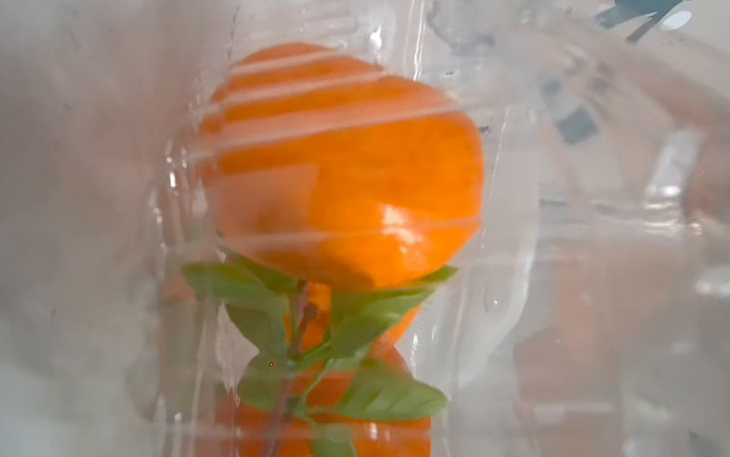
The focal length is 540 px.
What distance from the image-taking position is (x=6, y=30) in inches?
2.75

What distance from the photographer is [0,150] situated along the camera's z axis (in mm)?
71

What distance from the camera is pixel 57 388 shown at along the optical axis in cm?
9.0

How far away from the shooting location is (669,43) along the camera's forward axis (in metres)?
0.45

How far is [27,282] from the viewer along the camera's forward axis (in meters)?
0.08

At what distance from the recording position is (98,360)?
10.4 cm

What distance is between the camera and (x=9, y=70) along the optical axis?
0.07 metres
